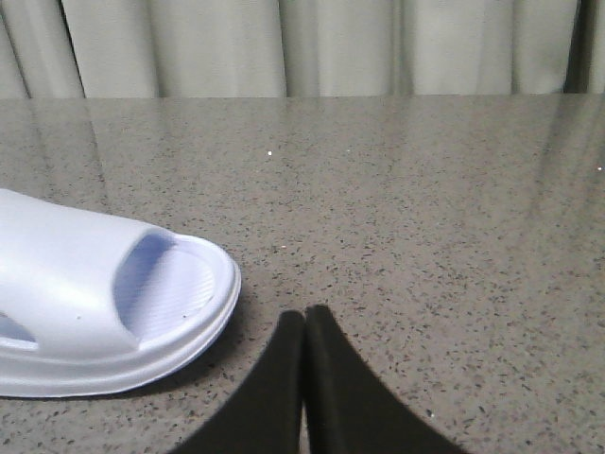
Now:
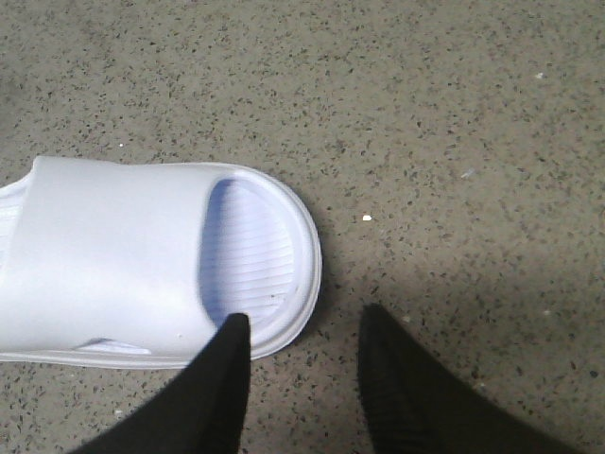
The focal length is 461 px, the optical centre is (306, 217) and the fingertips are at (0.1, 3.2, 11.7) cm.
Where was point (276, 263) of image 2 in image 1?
[195, 297]
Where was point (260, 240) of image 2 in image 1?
[186, 283]
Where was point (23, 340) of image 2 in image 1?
out of view
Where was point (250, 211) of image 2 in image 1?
[183, 266]
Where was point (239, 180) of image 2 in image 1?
[178, 243]
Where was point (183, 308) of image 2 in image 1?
[91, 301]
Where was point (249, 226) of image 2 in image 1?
[179, 274]
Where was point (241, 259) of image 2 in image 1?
[164, 294]
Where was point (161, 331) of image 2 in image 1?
[59, 311]
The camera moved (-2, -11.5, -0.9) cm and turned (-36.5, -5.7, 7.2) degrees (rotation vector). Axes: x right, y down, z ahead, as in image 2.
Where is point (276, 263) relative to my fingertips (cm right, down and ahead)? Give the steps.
Same point in image 1: (195, 297)
Lens distortion: small
With the camera's turn undone = (195, 297) rotated by (36.5, 5.7, -7.2) degrees = (228, 0)
Disparity in y = 0 − 263 = -263 px
Pixels from centre = 0 − 217 = -217 px
Depth = (focal length × move down − pixels from centre × move ahead) / disparity = (461 × (-11.5) − (-217) × (-0.9)) / (-263) = (-5301.5 − 195.3) / (-263) = -5496.8 / (-263) = 20.9 cm
Right of the camera = (x − centre x) × depth / focal length = (276 − 306) × 20.9 / 461 = -1.4 cm
Down from the camera = (y − centre y) × depth / focal length = (263 − 217) × 20.9 / 461 = 2.1 cm
Offset = (right, down, depth) − fingertips = (-1.4, 2.1, 20.9) − (0.1, 3.2, 11.7) = (-1.5, -1.1, 9.2) cm
If I closed now, would that point be between the fingertips? no
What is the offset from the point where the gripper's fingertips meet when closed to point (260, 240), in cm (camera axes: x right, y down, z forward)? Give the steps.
Same point in image 1: (186, 283)
Lens distortion: small
With the camera's turn undone = (186, 283) rotated by (36.5, 5.7, -7.2) degrees = (215, -15)
Disparity in y = -15 − 240 = -255 px
Pixels from centre = -15 − 217 = -232 px
Depth = (focal length × move down − pixels from centre × move ahead) / disparity = (461 × (-11.5) − (-232) × (-0.9)) / (-255) = (-5301.5 − 208.8) / (-255) = -5510.3 / (-255) = 21.6 cm
Right of the camera = (x − centre x) × depth / focal length = (260 − 306) × 21.6 / 461 = -2.2 cm
Down from the camera = (y − centre y) × depth / focal length = (240 − 217) × 21.6 / 461 = 1.1 cm
Offset = (right, down, depth) − fingertips = (-2.2, 1.1, 21.6) − (0.1, 3.2, 11.7) = (-2.3, -2.1, 9.9) cm
If I closed now, would that point be between the fingertips? no
